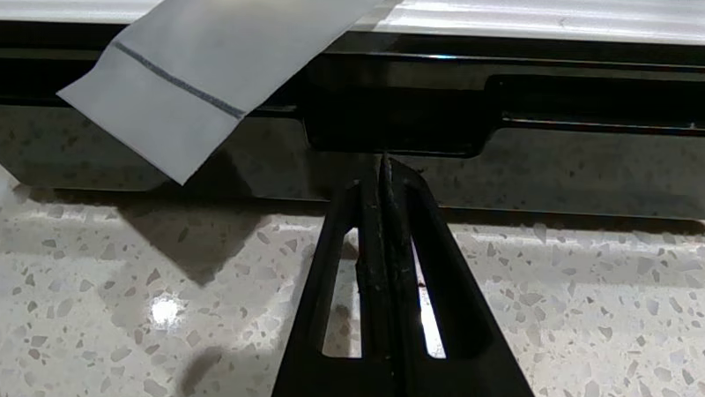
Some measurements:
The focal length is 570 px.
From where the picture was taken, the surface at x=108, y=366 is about 15.4 centimeters away.
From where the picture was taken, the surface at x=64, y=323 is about 15.9 centimeters away.
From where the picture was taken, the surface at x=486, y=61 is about 12.3 centimeters away.
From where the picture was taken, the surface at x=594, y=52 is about 12.4 centimeters away.
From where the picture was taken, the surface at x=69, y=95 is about 11.0 centimeters away.
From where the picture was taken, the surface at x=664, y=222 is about 18.2 centimeters away.
